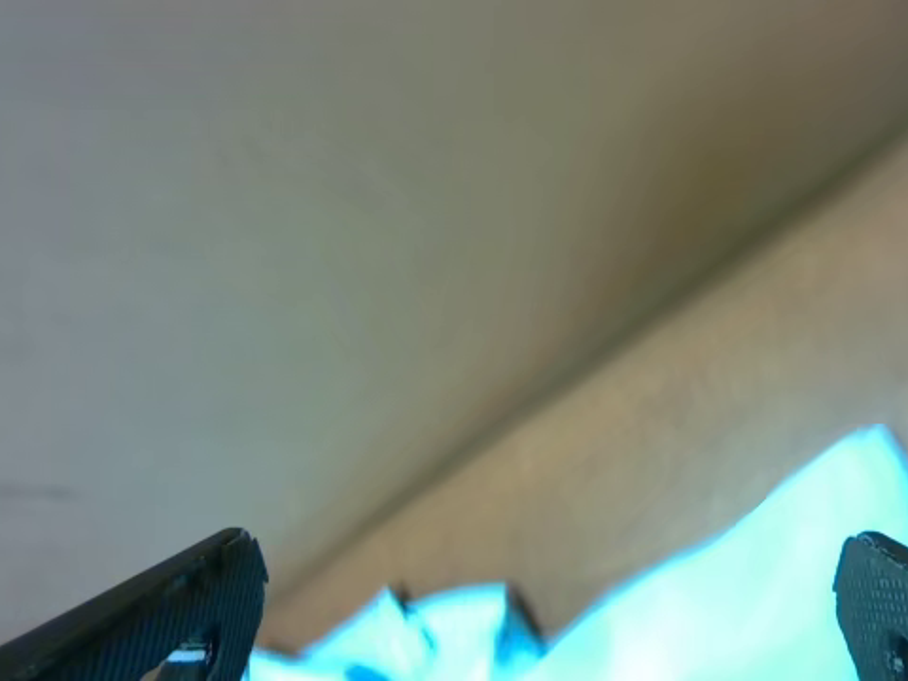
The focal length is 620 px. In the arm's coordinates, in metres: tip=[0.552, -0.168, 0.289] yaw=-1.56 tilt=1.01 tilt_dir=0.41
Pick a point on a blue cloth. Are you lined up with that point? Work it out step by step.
Blue cloth: at (725, 615)
Going straight down, the gripper lands at: (848, 625)
Error right in the picture ≈ -0.065 m
Error up in the picture ≈ 0.006 m
Picture right, in the arm's axes = (cos(yaw), sin(yaw)) = (cos(-1.56), sin(-1.56)) = (0.011, -1.000)
Picture up, in the arm's axes = (-sin(yaw), cos(yaw)) = (1.000, 0.011)
Move = error right · picture right + error up · picture up = -0.065 · (0.011, -1.000) + 0.006 · (1.000, 0.011) = (0.005, 0.065) m
Goal = tip + move = (0.552, -0.168) + (0.005, 0.065) = (0.557, -0.103) m
Length of the move = √(0.005² + 0.065²) = 0.065 m
Lined up (within 0.02 m)? 0.065 ≥ 0.02, so no
